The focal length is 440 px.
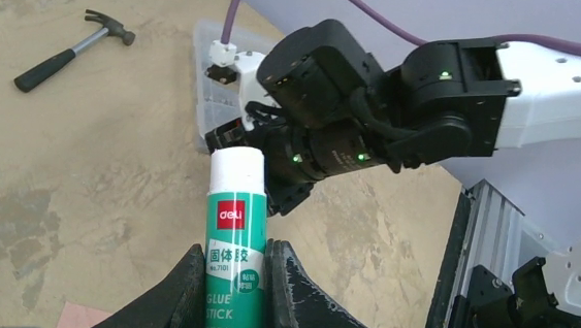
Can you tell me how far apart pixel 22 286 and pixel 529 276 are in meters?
0.55

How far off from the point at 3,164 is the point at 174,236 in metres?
0.18

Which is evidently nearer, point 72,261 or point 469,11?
point 72,261

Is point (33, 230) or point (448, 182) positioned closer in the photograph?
point (33, 230)

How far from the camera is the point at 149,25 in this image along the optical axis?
0.62 m

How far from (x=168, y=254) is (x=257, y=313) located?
1.141ft

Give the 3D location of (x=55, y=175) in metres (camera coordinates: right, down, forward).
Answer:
(-0.236, 0.012, 0.431)

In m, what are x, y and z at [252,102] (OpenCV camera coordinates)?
(-0.034, -0.053, 0.387)

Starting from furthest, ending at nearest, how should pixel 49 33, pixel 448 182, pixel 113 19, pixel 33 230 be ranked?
1. pixel 448 182
2. pixel 113 19
3. pixel 49 33
4. pixel 33 230

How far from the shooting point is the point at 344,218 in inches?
23.69

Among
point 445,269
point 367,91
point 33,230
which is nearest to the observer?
point 367,91

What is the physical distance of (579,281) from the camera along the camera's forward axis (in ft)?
1.55

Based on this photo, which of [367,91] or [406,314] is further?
[406,314]

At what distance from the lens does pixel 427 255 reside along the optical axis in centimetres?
64.6

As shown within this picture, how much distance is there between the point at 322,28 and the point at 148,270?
0.28 metres

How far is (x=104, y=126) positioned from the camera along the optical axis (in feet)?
1.61

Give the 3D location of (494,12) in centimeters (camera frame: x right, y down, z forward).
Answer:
(29.2, -21.6, 65.4)

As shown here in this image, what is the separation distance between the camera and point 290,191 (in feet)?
1.35

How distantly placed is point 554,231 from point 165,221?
702mm

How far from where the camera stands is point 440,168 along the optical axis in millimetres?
784

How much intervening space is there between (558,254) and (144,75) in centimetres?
53.8

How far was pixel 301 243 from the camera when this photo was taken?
541mm

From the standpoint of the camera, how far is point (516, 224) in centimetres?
79.3
